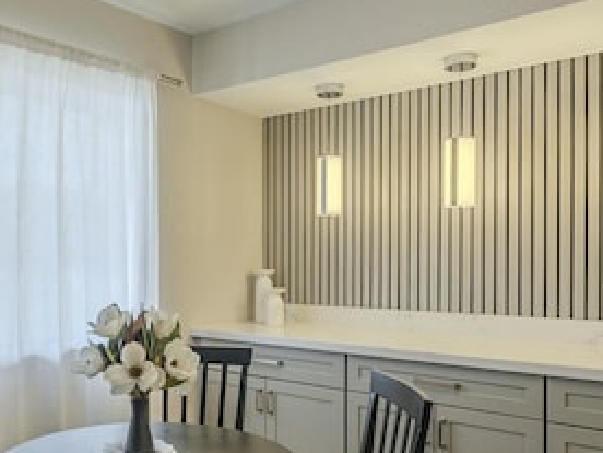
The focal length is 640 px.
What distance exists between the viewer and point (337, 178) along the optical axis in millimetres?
3449

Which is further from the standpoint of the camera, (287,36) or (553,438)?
(287,36)

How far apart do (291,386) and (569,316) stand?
130cm

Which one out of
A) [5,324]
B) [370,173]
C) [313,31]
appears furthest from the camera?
[370,173]

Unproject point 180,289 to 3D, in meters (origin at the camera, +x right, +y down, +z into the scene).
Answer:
(-0.67, 0.34, 3.37)

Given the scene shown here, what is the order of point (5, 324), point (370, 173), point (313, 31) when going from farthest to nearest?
point (370, 173)
point (313, 31)
point (5, 324)

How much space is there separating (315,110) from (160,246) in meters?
1.32

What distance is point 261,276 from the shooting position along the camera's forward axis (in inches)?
154

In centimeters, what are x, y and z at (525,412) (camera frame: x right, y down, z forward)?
(82, 71, 257)

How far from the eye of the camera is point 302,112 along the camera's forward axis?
3992mm

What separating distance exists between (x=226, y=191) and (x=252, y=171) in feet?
1.01

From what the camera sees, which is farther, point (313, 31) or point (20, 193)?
point (313, 31)

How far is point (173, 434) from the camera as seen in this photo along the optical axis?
2.04 m

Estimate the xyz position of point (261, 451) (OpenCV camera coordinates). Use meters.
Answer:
(-0.13, 0.68, 1.89)

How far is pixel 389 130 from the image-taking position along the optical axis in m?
3.67

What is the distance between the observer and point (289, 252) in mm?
3998

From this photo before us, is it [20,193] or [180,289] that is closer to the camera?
[20,193]

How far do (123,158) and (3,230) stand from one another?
0.77 metres

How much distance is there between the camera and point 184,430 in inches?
82.3

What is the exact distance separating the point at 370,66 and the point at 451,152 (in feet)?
1.80

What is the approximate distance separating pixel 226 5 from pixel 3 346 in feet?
6.42

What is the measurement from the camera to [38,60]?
8.58 ft

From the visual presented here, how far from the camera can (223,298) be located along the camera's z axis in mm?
3698
